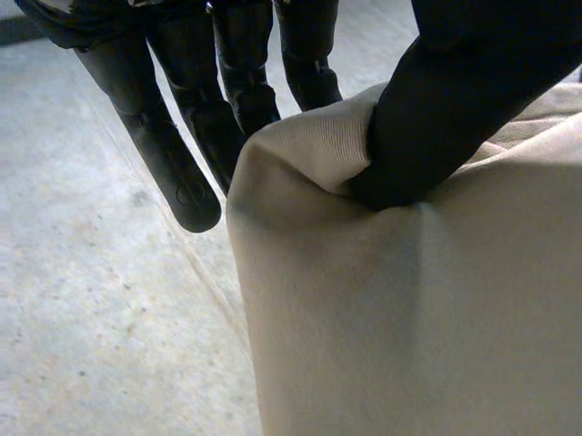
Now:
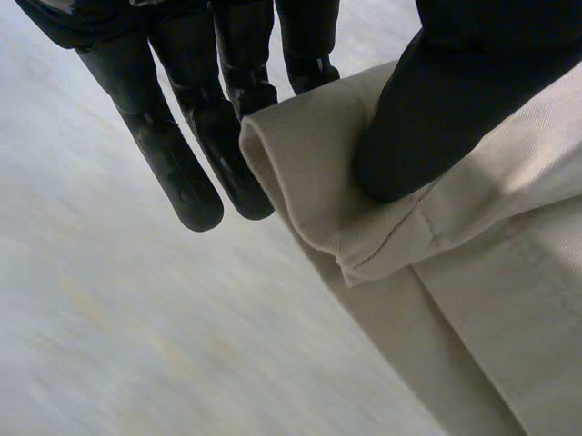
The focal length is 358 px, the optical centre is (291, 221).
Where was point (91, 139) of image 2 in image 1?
[127, 323]
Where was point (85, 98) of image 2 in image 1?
[132, 282]
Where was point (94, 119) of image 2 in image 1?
[134, 303]
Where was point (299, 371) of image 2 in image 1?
out of view
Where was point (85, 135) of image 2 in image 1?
[122, 318]
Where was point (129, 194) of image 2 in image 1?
[147, 386]
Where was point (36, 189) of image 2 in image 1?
[66, 364]
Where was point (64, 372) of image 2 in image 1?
out of view
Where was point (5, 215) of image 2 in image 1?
[30, 386]
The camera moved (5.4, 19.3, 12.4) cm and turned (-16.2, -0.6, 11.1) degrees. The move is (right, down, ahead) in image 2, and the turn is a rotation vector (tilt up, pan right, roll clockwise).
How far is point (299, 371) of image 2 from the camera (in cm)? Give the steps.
Same point in image 1: out of view, so can't triangulate
Depth ≈ 49.5 cm
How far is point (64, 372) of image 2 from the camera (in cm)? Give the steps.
Same point in image 1: out of view, so can't triangulate
Depth ≈ 48.9 cm
